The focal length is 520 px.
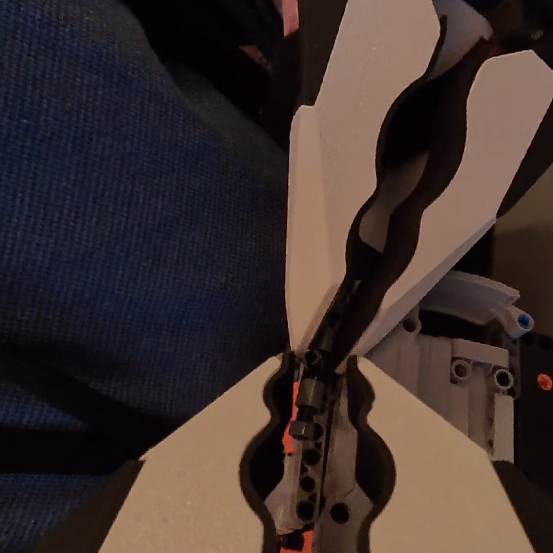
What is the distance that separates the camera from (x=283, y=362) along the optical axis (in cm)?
12.4

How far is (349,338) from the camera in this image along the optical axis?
0.149 meters

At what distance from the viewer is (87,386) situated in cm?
18.7

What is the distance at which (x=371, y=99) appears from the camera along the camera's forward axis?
0.145 meters

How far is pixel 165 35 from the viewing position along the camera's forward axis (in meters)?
0.264

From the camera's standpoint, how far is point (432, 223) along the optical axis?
0.485 ft

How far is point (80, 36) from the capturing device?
21.4cm
